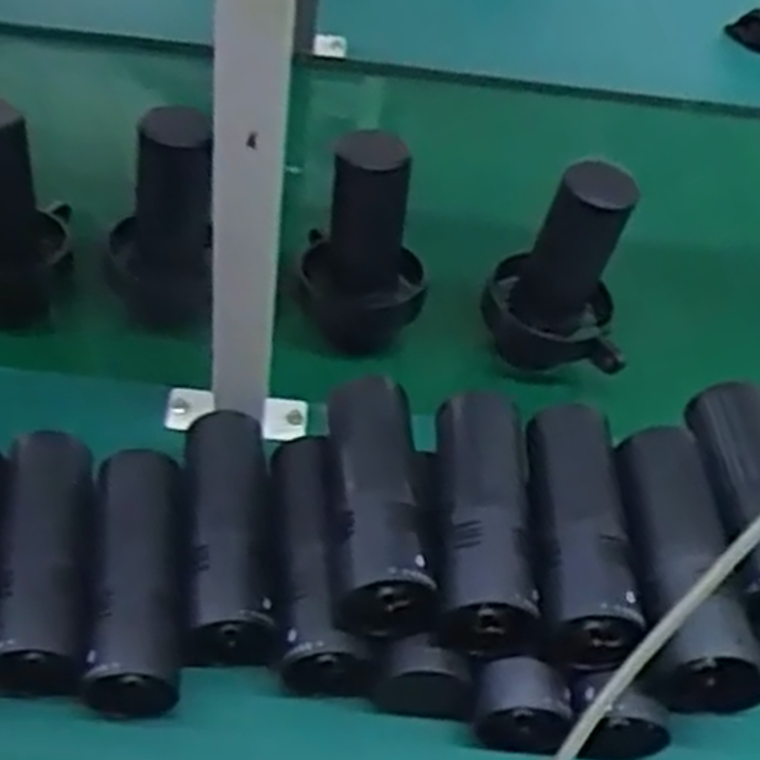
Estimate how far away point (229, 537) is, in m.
0.638
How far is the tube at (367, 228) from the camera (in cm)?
76.2
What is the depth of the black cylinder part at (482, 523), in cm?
61.1
